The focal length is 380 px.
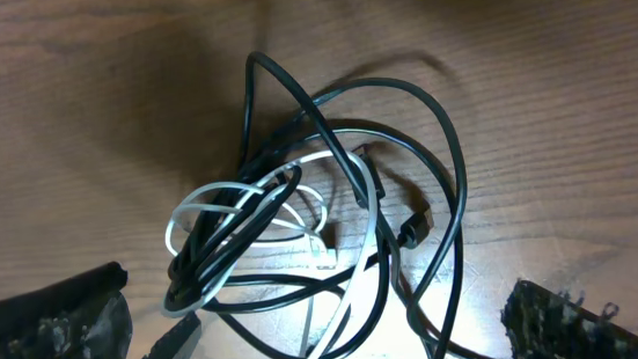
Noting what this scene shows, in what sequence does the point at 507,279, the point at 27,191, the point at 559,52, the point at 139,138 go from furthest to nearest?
the point at 27,191 → the point at 139,138 → the point at 507,279 → the point at 559,52

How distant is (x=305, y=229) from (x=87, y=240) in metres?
0.168

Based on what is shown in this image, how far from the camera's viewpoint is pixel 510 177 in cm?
20.9

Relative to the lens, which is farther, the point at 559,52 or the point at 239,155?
the point at 239,155

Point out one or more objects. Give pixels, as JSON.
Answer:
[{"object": "white cable", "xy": [191, 209]}, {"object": "black cable", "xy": [449, 181]}]

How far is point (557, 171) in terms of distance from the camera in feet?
0.669

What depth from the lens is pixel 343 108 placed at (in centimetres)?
21.8

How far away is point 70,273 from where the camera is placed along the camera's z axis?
0.925 feet

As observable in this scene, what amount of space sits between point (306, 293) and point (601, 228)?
0.565 ft

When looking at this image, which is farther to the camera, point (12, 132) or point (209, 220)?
point (12, 132)

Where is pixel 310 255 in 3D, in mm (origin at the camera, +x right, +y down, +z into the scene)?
(-5, 49, 241)

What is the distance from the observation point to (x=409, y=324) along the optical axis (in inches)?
9.35

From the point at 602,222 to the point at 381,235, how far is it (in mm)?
118

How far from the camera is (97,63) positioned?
0.241m

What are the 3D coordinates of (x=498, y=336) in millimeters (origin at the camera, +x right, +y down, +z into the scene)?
(110, 96, 229)

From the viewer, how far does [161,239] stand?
260 millimetres

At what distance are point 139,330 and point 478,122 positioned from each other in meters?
0.279

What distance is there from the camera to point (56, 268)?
11.16 inches
